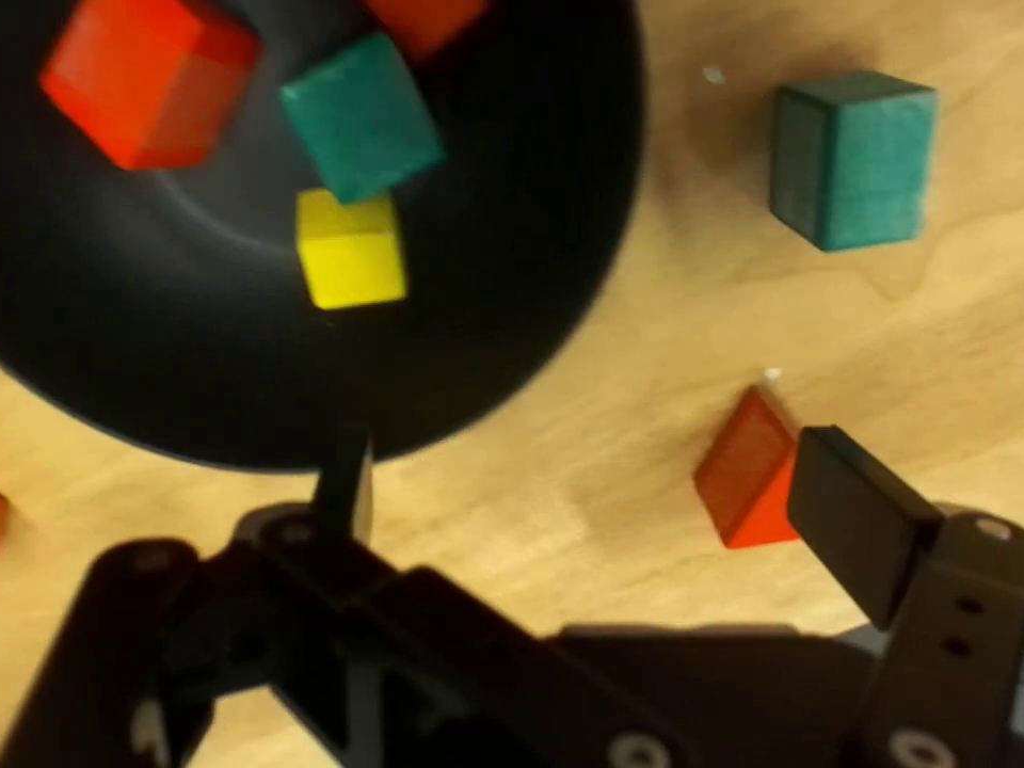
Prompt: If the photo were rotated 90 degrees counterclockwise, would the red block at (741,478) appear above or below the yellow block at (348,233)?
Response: above

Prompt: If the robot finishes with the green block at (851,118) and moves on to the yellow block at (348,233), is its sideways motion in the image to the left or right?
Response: left

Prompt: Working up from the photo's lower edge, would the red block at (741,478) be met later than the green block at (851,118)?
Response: no

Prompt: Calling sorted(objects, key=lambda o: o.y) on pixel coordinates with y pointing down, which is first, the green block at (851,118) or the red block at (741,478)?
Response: the green block

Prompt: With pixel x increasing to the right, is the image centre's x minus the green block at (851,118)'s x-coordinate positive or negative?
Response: negative

